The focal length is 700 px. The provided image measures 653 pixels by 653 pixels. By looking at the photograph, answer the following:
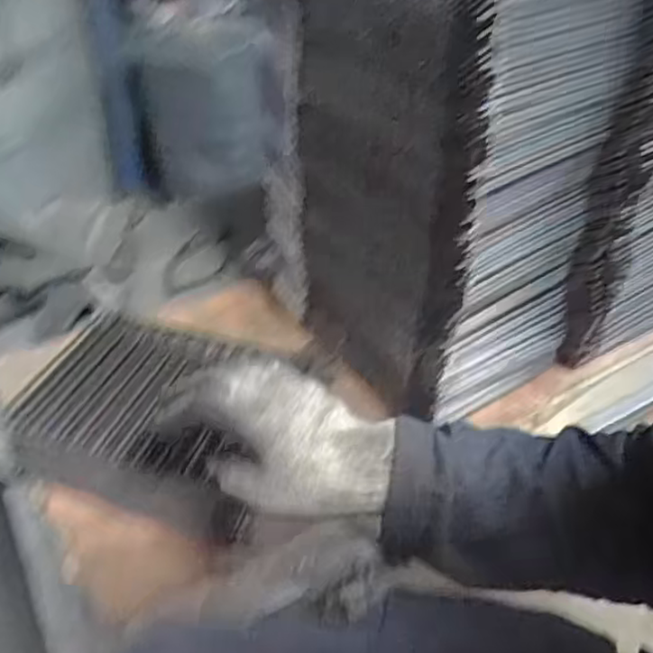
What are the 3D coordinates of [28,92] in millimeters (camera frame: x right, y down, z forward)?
(-595, -468, 1384)

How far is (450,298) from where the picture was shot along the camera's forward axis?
0.640 metres

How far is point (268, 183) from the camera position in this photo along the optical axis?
758mm

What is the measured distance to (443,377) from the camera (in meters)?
0.685

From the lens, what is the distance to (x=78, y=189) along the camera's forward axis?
62.59 inches

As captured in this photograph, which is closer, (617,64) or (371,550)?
(617,64)

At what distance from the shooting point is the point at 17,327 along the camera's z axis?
85.1 centimetres

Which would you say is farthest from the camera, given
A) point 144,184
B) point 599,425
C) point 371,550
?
point 144,184

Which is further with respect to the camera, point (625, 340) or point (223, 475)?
point (625, 340)

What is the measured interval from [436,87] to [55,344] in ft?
1.669

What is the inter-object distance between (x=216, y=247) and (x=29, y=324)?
0.257 metres

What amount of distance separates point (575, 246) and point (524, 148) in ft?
0.623

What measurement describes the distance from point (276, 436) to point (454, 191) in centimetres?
24.2

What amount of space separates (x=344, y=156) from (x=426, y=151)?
0.427ft

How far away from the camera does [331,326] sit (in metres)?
0.728

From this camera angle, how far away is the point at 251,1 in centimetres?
178.7

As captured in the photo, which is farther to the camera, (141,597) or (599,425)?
(599,425)

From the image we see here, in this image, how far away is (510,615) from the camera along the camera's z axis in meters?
0.537

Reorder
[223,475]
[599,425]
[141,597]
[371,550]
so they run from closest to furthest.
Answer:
[223,475] → [141,597] → [371,550] → [599,425]

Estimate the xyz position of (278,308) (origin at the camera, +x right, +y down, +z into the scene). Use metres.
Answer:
(-0.059, -0.022, 0.854)

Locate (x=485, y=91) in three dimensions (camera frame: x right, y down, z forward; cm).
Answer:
(11.4, -16.8, 49.1)

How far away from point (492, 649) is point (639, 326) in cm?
48.7

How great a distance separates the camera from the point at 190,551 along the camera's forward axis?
1.981 ft
